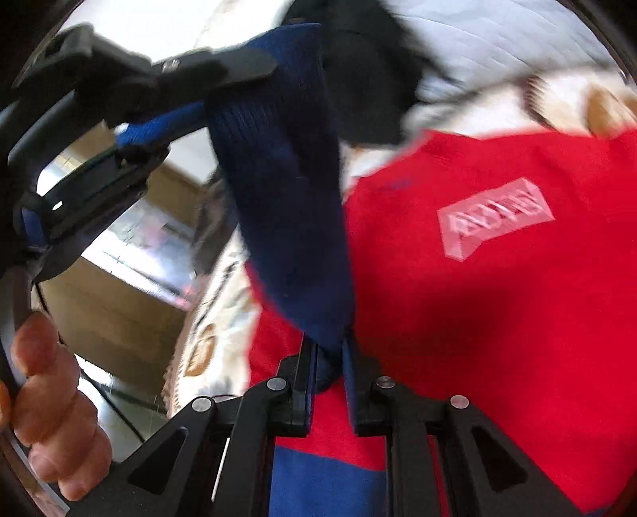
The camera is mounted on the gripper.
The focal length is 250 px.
Looking at the surface at (493,349) and the surface at (426,152), what sits nearer the lens is the surface at (493,349).
Between the surface at (367,220) and the surface at (198,143), the object deeper in the scene is the surface at (198,143).
Along the camera's viewing axis, the surface at (199,426) is 54 mm out.
By my estimate, the surface at (494,124) is 191 mm from the camera.
Seen from the camera, the surface at (362,466) lies at a depth of 127 mm.
Straight-line distance, the surface at (494,124) to the surface at (362,466): 354 mm.
